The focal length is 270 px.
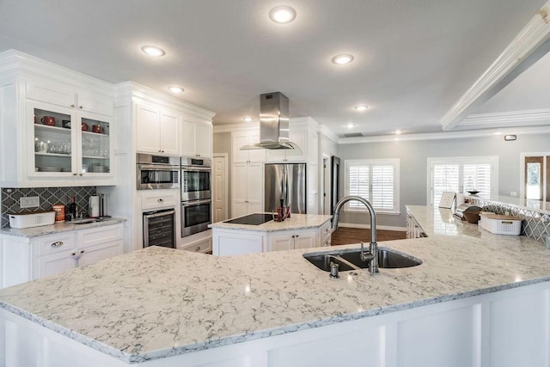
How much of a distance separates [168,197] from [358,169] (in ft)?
16.8

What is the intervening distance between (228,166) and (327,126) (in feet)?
7.23

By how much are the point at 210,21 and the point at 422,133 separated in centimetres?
608

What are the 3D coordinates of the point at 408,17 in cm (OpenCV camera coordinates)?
(90, -111, 179)

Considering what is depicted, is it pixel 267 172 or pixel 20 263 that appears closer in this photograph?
pixel 20 263

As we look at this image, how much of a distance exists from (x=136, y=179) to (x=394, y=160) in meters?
5.96

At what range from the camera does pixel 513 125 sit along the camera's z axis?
17.0 ft

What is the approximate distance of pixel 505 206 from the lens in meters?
2.61

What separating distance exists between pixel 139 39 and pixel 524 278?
2.88m

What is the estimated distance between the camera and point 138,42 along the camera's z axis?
83.7 inches

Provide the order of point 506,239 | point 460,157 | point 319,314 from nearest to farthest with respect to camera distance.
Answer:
point 319,314
point 506,239
point 460,157

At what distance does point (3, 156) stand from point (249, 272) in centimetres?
265

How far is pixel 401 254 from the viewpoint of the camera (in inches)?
68.4

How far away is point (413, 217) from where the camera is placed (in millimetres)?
3482

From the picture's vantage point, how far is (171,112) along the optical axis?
3561 mm

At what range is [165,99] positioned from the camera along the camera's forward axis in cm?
341

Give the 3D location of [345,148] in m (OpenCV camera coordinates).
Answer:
(1.92, -0.95, 7.21)

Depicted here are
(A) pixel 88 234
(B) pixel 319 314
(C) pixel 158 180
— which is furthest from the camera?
(C) pixel 158 180

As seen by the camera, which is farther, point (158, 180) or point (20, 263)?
point (158, 180)

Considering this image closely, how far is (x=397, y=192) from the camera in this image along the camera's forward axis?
676 centimetres

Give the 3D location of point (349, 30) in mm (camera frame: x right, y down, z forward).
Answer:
(543, -1118, 1946)

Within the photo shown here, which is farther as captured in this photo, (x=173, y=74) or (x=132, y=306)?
(x=173, y=74)

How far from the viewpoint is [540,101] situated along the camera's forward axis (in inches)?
157
